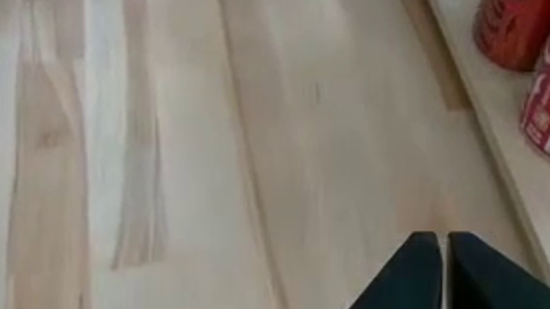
Query: Which is the more distant of point <76, 82> and point <505, 300>?
[A] point <505, 300> [B] point <76, 82>
Result: [B] point <76, 82>
Query: point <34, 226> further from lens than point <64, 40>
[A] No [B] Yes
Result: [A] No
Query: How far from the camera would you say point <270, 152> is?
[A] 0.234 metres [B] 0.433 metres [C] 0.801 metres [D] 1.483 metres
Result: [B] 0.433 metres
